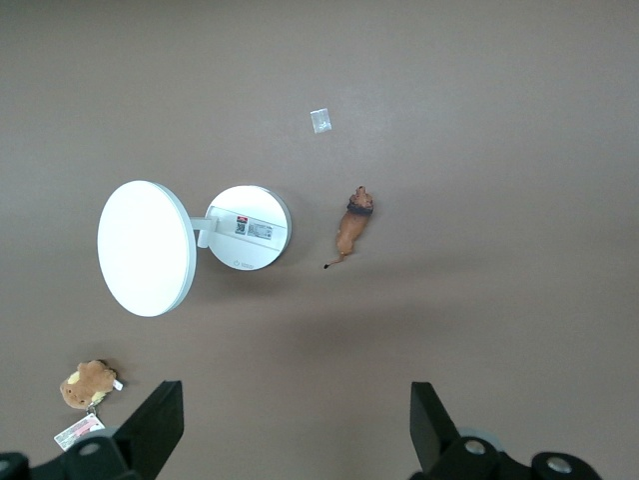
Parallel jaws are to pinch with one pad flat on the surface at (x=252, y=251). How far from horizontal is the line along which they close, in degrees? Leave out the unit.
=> 78
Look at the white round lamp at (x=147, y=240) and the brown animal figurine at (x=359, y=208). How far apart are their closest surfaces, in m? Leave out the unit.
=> 0.06
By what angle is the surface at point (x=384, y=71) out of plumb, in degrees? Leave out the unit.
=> 90
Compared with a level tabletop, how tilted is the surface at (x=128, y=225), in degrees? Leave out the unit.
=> 18
